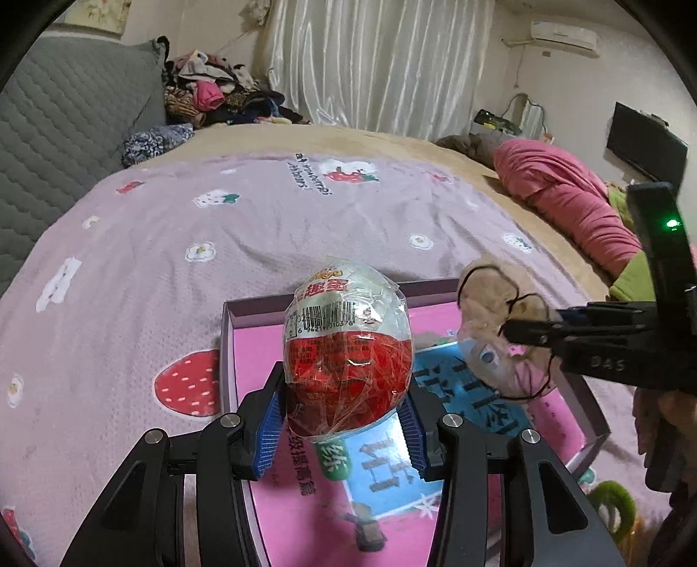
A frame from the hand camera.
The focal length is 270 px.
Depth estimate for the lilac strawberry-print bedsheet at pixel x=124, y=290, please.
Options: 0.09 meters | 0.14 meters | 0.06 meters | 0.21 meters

0.21 meters

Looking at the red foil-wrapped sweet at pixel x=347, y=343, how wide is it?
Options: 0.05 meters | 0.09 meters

0.05 meters

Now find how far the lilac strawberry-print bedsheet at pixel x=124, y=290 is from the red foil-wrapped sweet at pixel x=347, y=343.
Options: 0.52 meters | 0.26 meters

0.26 meters

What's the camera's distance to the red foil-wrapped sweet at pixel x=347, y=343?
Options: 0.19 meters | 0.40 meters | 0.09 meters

0.09 meters

